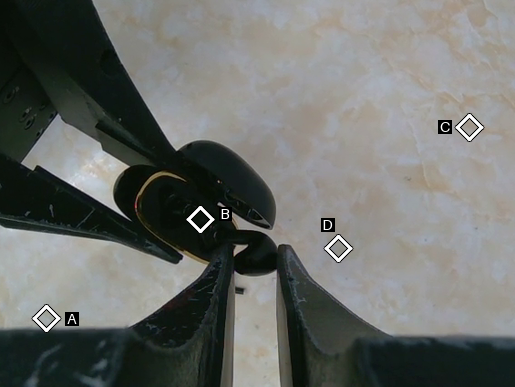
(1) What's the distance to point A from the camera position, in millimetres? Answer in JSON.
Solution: {"value_mm": 398}
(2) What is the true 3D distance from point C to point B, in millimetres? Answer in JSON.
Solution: {"value_mm": 368}
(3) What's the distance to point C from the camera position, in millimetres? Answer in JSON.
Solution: {"value_mm": 411}
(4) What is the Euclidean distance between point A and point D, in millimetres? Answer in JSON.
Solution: {"value_mm": 302}
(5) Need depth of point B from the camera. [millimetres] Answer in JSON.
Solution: {"value_mm": 151}
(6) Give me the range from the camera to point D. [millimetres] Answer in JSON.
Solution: {"value_mm": 400}
